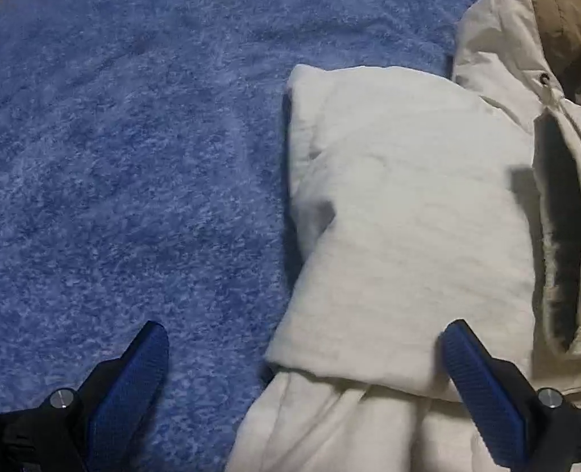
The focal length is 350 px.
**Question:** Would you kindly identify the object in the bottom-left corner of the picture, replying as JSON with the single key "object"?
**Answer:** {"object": "gripper finger"}

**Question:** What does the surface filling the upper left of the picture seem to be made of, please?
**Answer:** Soft, fuzzy fabric

**Question:** What's the distance from my viewpoint to the cream hooded jacket at (x=396, y=200) (millimetres)? Return JSON.
**Answer:** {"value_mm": 146}

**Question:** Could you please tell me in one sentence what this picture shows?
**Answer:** A cream-coloured piece of clothing lies folded on a fuzzy blue surface, with the two fingers of a gripper visible at the bottom of the view.

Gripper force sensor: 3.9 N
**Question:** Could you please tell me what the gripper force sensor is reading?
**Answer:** The gripper force sensor is reading 3.9 N.

